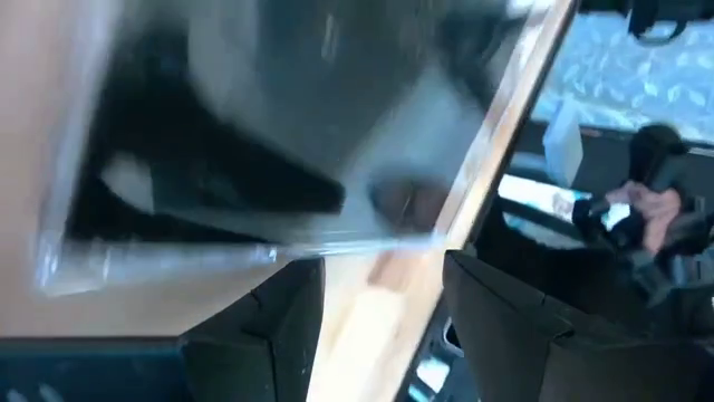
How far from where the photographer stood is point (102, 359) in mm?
34

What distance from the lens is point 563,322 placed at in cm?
6.3

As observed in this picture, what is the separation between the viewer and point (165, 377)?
0.035m

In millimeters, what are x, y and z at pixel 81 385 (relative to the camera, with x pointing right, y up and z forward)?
(-27, -18, 35)

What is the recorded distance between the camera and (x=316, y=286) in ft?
0.296

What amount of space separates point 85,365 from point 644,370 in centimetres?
5.9

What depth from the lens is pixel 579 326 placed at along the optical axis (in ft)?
0.202

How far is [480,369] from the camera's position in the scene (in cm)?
8.3

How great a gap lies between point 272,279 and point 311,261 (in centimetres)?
1.4

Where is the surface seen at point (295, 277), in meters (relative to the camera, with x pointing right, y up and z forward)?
(-0.015, -0.017, 0.084)

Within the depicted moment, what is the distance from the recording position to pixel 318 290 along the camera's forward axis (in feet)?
0.306

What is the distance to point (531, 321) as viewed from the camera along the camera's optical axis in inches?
2.49

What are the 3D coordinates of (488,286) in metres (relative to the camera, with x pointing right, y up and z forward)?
(0.028, -0.018, 0.079)

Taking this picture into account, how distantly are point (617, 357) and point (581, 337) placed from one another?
0.014 m

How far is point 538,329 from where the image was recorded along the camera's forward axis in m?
0.060
